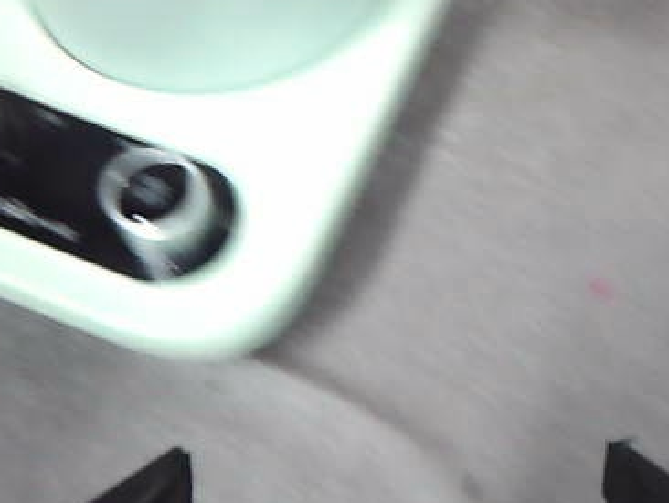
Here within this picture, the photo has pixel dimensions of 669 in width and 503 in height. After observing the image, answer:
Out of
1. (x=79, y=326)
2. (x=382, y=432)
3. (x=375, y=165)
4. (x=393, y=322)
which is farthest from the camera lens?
(x=375, y=165)

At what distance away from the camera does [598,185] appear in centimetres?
36.2

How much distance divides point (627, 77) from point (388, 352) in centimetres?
18.2

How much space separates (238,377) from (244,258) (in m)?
0.06

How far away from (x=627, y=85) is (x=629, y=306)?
116 millimetres

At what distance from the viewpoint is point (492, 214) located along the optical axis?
14.03 inches

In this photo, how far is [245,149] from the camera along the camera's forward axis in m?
0.31

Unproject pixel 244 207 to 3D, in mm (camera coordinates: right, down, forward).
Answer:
(-32, -16, 297)

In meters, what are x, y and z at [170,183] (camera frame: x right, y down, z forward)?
(-0.054, -0.022, 0.279)

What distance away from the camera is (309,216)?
295 millimetres

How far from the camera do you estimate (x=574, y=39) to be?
0.40 metres

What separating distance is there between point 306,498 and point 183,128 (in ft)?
0.47

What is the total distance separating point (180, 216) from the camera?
27.5 cm

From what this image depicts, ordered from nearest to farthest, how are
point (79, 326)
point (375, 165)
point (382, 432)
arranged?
point (79, 326), point (382, 432), point (375, 165)

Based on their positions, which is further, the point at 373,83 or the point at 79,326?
the point at 373,83

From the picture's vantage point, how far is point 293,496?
11.97 inches

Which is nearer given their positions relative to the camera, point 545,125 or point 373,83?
point 373,83

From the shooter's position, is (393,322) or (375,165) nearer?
(393,322)

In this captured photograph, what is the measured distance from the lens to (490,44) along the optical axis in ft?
1.31

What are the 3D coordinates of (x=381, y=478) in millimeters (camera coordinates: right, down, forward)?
(17, 85, 305)

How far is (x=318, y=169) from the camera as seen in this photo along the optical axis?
0.996 ft

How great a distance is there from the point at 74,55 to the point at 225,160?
76 mm

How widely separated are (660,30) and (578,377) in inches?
7.49
